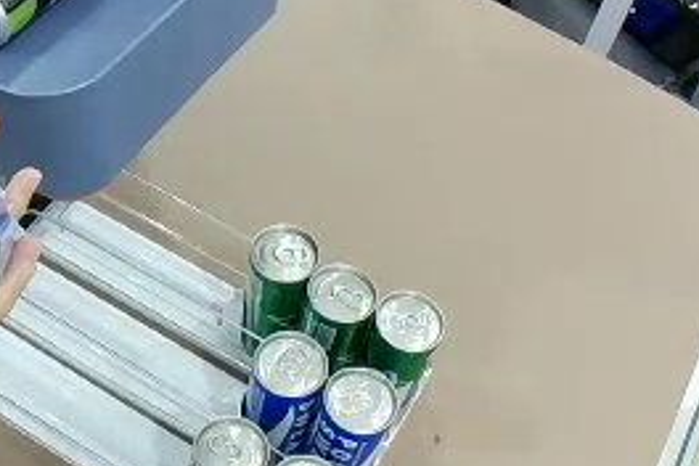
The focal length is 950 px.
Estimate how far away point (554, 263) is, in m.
0.902
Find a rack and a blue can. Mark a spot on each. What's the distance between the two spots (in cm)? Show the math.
Rack: pixel (120, 356), depth ~ 79.1 cm
Blue can: pixel (361, 403), depth ~ 64.3 cm
Difference in the image plane ~ 19.5 cm
Depth difference = 79.1 - 64.3 = 14.8 cm
Total distance = sqrt(difference in the image plane**2 + depth difference**2) = sqrt(19.5**2 + 14.8**2) = 24.5 cm
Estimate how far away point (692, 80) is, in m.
2.420
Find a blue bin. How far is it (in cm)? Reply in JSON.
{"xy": [67, 104], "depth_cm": 49.7}
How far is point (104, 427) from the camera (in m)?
0.759
